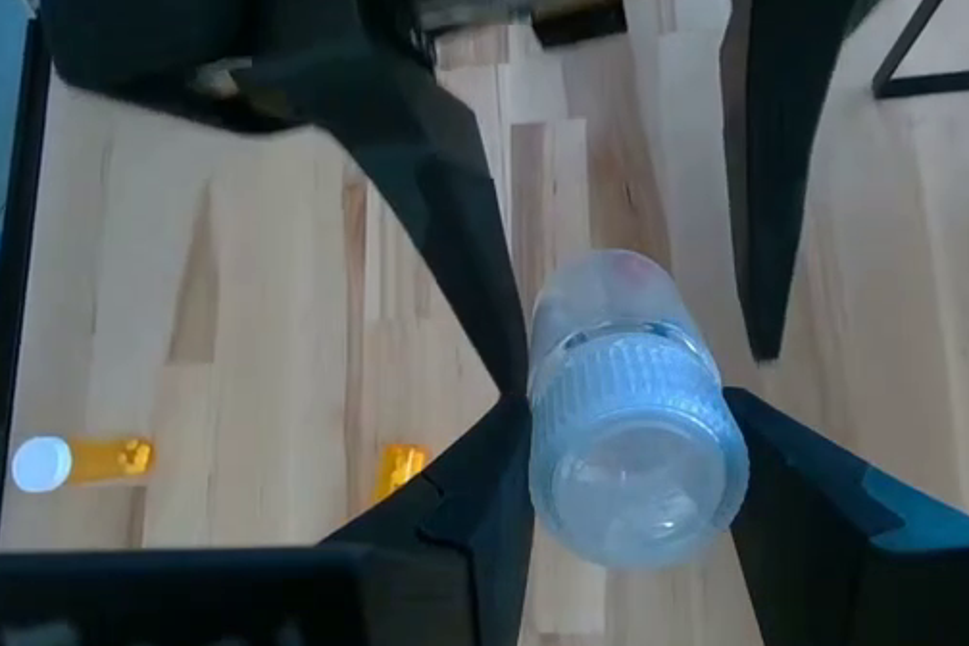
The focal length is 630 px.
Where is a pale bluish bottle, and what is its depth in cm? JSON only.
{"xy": [639, 456], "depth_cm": 8.6}
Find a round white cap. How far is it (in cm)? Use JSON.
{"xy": [45, 454], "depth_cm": 30.2}
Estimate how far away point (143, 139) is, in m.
0.392
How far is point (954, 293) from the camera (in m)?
0.314
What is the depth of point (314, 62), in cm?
9.7
